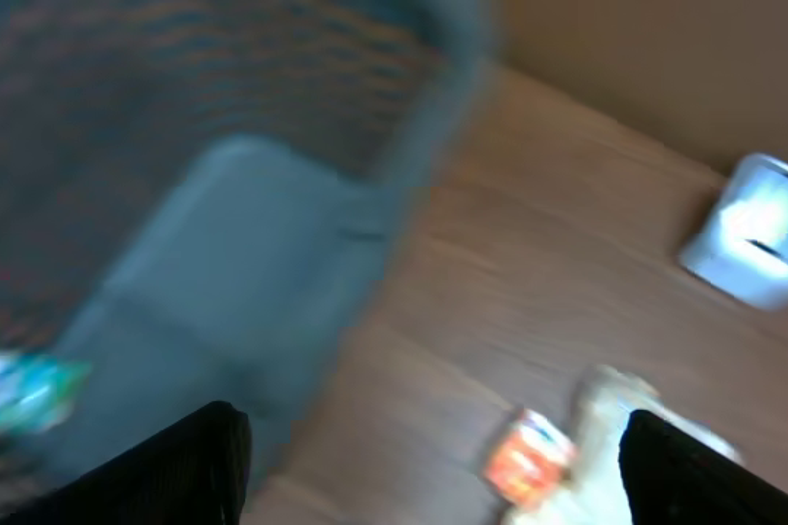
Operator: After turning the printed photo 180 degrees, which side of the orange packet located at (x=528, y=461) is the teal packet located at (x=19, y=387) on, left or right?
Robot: Right
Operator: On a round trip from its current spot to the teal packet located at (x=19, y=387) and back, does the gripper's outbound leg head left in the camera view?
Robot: Yes
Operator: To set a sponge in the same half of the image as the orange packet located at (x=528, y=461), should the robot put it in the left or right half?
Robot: Right
